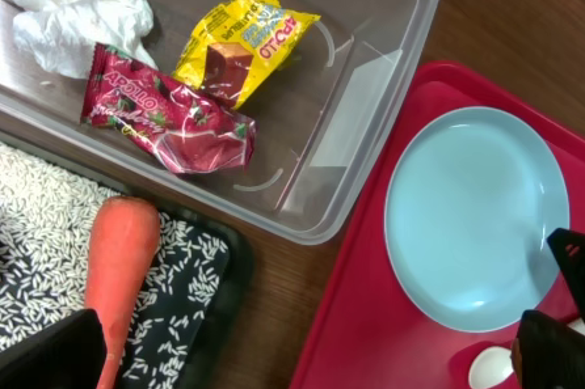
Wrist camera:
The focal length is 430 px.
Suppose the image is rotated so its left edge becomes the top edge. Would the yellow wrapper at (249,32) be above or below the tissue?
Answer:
below
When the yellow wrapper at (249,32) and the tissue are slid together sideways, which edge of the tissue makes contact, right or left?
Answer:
right
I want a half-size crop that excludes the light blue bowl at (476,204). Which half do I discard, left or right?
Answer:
right
